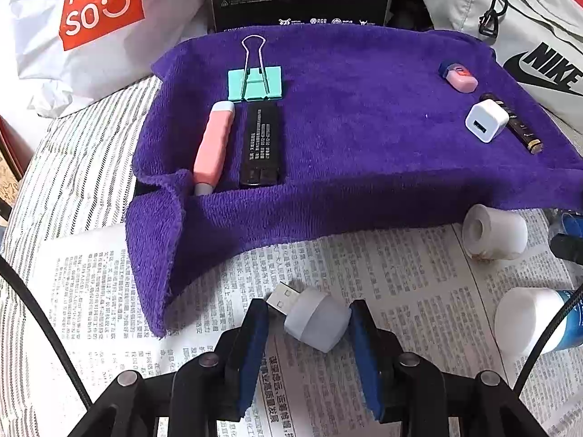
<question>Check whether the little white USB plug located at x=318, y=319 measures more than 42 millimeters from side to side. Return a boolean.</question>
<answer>False</answer>
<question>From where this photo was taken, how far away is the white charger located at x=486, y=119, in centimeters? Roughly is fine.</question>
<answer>The white charger located at x=486, y=119 sits 17 centimeters from the camera.</answer>
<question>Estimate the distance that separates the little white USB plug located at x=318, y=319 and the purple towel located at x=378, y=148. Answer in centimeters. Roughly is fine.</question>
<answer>The straight-line distance between the little white USB plug located at x=318, y=319 and the purple towel located at x=378, y=148 is 12 centimeters.</answer>
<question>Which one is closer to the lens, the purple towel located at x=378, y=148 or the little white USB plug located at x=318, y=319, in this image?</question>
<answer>Between the purple towel located at x=378, y=148 and the little white USB plug located at x=318, y=319, the one that comes first in depth is the little white USB plug.</answer>
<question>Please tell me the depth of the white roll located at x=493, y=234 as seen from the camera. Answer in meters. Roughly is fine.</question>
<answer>The depth of the white roll located at x=493, y=234 is 0.12 meters.</answer>
